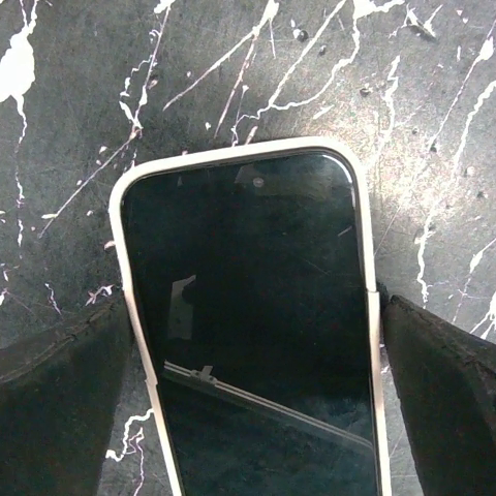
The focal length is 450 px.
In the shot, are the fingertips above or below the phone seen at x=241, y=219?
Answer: below
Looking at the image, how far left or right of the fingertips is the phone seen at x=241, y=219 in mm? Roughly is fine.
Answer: left: 5
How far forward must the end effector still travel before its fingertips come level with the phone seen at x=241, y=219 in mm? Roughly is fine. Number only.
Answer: 11
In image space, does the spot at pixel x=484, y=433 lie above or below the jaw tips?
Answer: below
